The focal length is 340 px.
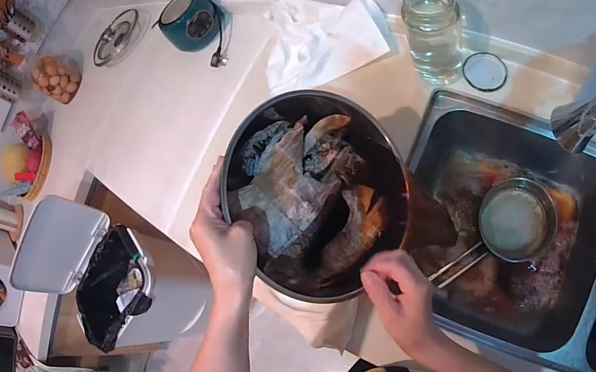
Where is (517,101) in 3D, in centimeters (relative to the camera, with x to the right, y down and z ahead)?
(39.2, -15.1, 51.1)

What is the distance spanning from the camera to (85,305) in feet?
3.227

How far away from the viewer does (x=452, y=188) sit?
0.707m

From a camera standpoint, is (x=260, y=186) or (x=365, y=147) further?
(x=365, y=147)

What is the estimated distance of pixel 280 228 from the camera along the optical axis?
39.2 centimetres

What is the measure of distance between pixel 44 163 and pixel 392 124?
4.402 feet

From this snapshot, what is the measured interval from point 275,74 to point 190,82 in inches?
10.72

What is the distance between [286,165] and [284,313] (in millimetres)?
300

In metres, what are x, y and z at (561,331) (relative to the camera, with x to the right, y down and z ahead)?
(0.519, 0.301, 0.490)

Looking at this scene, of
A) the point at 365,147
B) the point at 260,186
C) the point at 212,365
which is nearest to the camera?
the point at 212,365

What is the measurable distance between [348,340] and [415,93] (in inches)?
17.60

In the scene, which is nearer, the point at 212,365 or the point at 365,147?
the point at 212,365

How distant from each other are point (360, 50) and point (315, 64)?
4.14 inches

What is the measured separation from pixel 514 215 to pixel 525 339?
0.275 meters

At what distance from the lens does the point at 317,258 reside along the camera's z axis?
464 millimetres

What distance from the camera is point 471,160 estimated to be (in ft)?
2.309

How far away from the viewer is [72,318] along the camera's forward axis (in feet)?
3.481

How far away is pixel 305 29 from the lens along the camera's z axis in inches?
26.76

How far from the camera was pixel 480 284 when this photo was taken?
2.065 ft

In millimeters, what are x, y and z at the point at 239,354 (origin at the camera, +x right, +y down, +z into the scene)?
(-66, 183, 340)

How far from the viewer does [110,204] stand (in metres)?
0.963

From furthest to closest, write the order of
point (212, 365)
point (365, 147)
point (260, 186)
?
point (365, 147) > point (260, 186) > point (212, 365)
